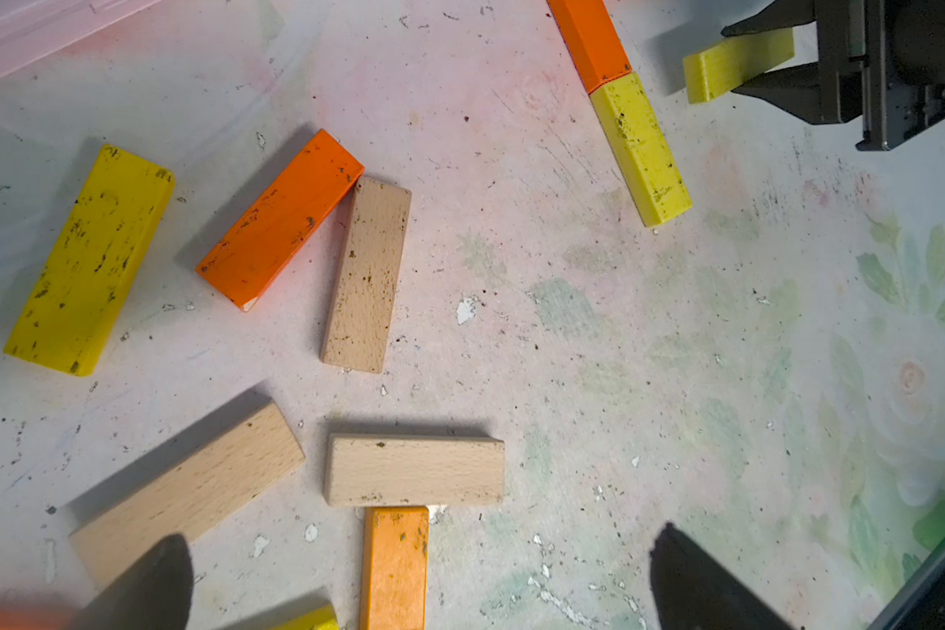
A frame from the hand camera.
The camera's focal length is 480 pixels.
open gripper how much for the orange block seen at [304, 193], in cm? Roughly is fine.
approximately 3 cm
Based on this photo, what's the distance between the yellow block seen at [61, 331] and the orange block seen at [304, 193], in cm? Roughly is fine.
approximately 11 cm
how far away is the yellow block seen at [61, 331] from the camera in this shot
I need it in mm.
approximately 193 mm
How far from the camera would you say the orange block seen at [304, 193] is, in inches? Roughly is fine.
approximately 9 in
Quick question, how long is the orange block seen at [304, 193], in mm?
approximately 85 mm
